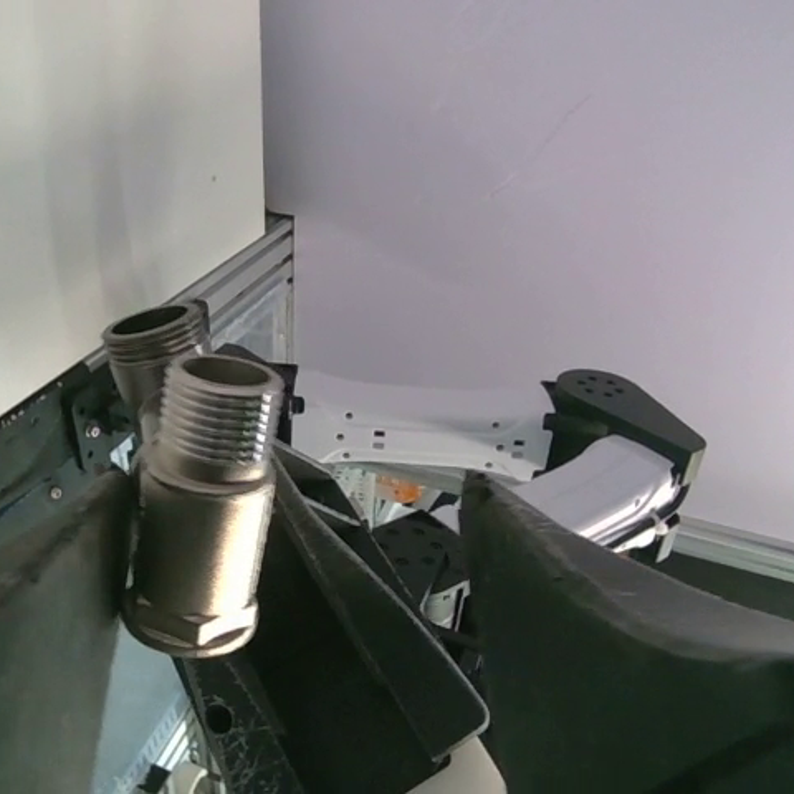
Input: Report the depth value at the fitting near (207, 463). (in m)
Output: About 0.127 meters.
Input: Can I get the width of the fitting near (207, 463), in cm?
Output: The fitting near (207, 463): about 2.4 centimeters.
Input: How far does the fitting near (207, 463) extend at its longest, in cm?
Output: Roughly 5.7 centimeters at its longest.
